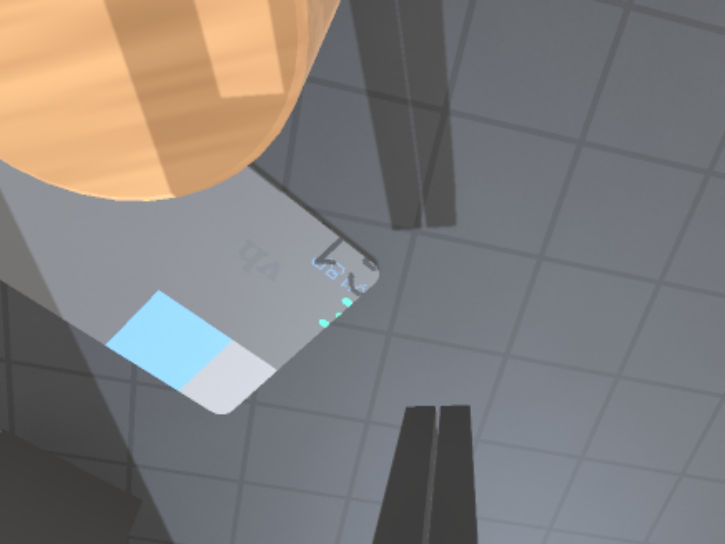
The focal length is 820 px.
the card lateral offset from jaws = left 62 mm
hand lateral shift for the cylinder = left 32 mm
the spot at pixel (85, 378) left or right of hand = left
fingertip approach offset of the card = 16 mm
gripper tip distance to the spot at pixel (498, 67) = 69 mm
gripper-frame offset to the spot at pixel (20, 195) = left 77 mm, then up 44 mm, then forward 12 mm
